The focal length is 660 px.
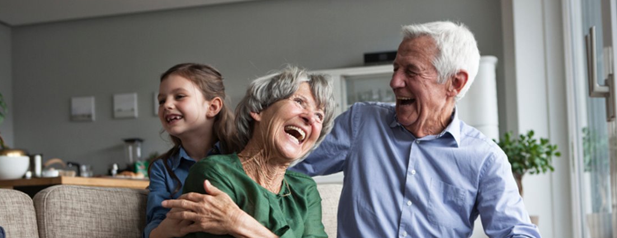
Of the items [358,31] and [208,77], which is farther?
[358,31]

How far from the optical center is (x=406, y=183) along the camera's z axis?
196 centimetres

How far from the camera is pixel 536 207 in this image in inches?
235

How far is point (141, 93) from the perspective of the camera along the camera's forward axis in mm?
7693

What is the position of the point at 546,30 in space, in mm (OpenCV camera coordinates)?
(2144, -798, 5900)

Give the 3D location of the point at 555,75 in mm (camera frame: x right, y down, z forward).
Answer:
(2233, -397, 5936)

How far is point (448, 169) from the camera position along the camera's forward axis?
6.42 feet

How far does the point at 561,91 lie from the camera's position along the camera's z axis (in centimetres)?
595

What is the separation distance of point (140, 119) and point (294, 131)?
6.29 meters

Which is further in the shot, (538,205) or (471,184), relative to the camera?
(538,205)

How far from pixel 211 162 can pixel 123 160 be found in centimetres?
647

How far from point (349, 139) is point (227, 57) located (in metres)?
5.58

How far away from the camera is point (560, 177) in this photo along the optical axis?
594cm

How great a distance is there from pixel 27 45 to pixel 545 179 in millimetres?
6270

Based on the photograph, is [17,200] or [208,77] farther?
[208,77]

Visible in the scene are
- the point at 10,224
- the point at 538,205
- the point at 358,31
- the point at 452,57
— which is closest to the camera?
the point at 10,224

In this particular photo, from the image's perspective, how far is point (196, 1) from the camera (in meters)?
7.35

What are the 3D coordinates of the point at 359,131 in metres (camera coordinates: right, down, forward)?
(0.16, 0.04, 2.08)

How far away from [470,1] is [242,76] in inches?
102

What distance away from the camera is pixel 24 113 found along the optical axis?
8177 mm

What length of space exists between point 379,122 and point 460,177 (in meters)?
0.31

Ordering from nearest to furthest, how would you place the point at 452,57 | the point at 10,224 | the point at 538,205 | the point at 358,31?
the point at 10,224 < the point at 452,57 < the point at 538,205 < the point at 358,31

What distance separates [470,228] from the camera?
1957 millimetres
